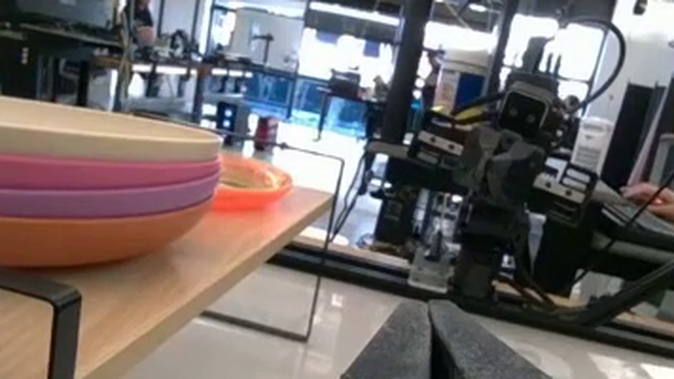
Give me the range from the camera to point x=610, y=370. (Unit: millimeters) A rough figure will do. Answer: 654 mm
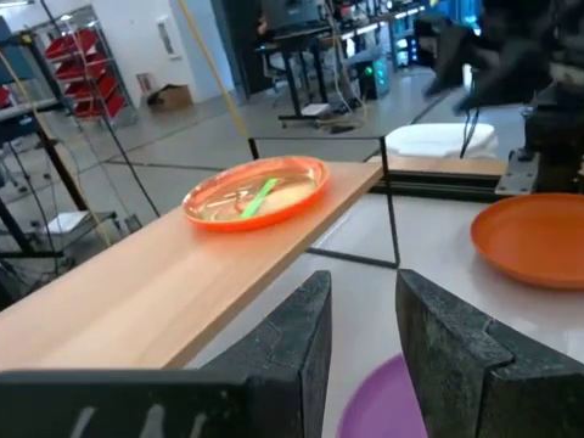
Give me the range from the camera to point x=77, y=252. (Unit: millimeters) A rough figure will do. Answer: 2689 mm
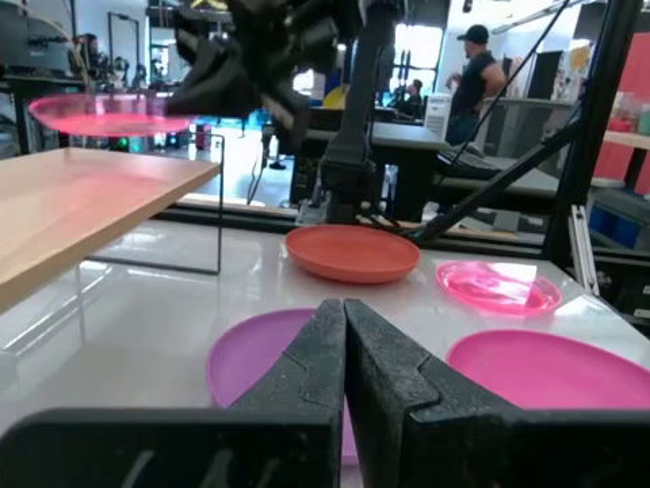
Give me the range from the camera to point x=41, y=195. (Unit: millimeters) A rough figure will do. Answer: 326 mm
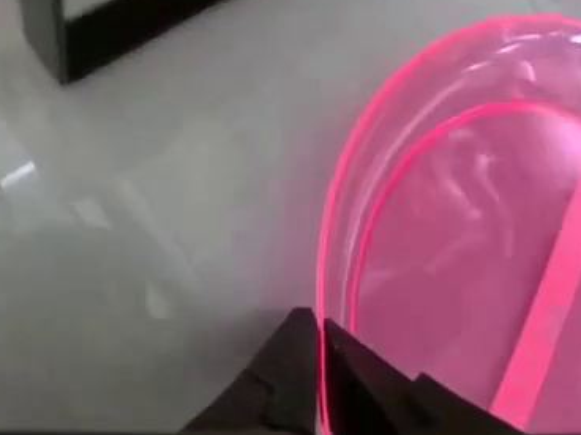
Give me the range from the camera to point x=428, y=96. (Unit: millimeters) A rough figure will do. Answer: 134 mm
